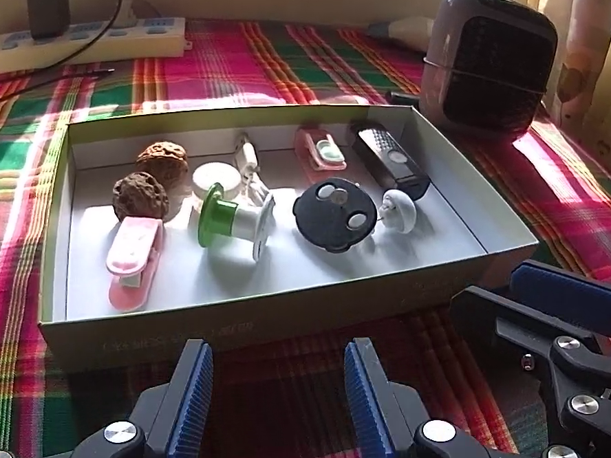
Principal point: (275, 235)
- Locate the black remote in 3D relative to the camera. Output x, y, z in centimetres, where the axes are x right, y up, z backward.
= [7.0, 5.4, -26.2]
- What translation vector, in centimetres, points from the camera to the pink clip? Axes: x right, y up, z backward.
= [-6.0, -0.8, -17.3]
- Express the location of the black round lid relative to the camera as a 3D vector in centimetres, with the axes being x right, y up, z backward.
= [3.1, 1.8, -22.6]
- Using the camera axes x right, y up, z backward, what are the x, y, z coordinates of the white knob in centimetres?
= [7.0, 1.9, -23.4]
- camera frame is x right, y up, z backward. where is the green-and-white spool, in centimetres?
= [-1.9, 0.9, -20.0]
